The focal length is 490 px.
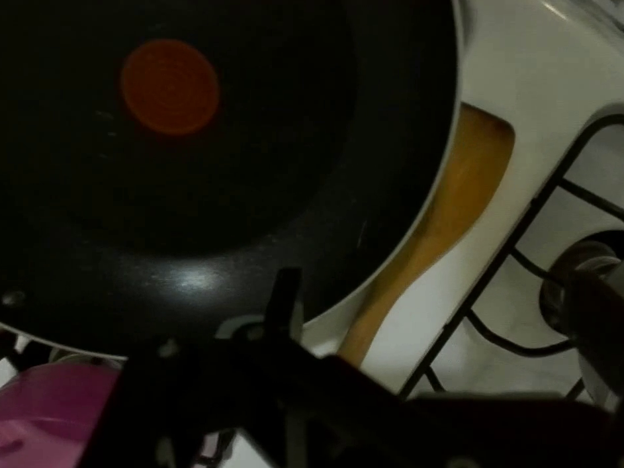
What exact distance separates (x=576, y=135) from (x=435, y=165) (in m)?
0.14

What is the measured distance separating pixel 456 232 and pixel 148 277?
0.19 meters

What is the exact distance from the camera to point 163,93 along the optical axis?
246 millimetres

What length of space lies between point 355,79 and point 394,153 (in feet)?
0.14

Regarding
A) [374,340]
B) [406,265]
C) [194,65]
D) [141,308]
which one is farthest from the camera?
[374,340]

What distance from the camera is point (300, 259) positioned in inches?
10.79

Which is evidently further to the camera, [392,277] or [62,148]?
[392,277]

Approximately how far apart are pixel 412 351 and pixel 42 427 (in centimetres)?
24.1

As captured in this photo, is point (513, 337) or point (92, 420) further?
point (513, 337)

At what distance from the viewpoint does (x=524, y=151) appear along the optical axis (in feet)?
1.03

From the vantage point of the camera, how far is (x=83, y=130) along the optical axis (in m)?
0.25

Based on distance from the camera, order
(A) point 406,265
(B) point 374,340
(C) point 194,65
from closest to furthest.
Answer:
(C) point 194,65, (A) point 406,265, (B) point 374,340

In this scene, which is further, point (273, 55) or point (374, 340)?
point (374, 340)

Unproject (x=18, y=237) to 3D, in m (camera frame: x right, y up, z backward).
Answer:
(-0.150, -0.002, -0.258)

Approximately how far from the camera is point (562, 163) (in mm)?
321

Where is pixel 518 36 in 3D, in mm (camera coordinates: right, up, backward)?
(123, 118, -282)

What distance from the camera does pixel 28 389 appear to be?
27.3 centimetres

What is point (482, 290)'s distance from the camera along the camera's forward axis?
1.141 ft

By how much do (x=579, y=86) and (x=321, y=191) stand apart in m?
0.18

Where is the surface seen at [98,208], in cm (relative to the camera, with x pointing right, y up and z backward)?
(-11.4, 1.4, -26.7)

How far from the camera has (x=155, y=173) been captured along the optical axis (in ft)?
0.86

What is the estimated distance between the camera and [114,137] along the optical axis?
0.832ft

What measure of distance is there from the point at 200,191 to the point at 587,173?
0.26 metres
